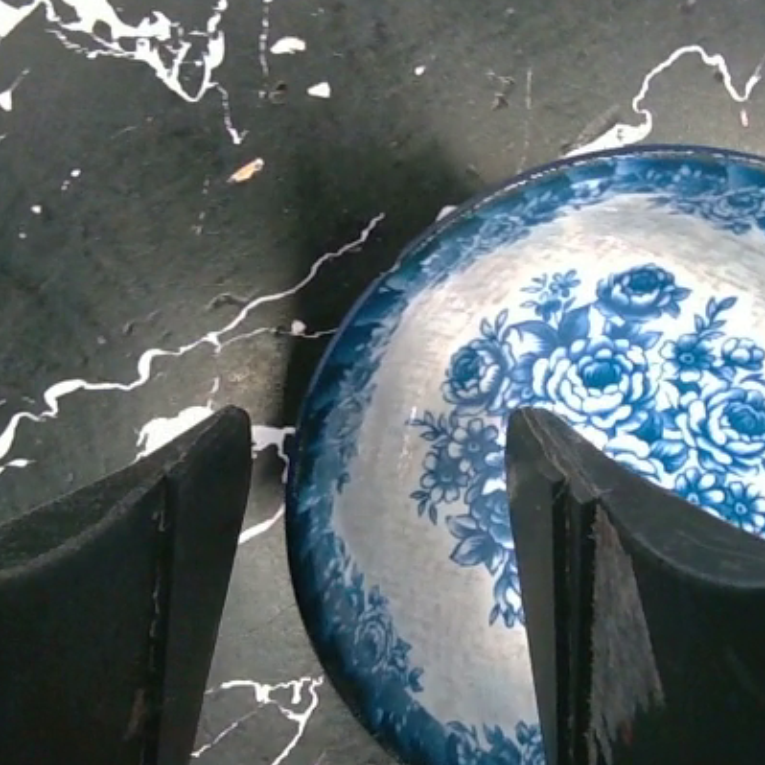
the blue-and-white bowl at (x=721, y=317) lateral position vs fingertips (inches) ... right 3
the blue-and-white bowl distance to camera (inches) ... 6
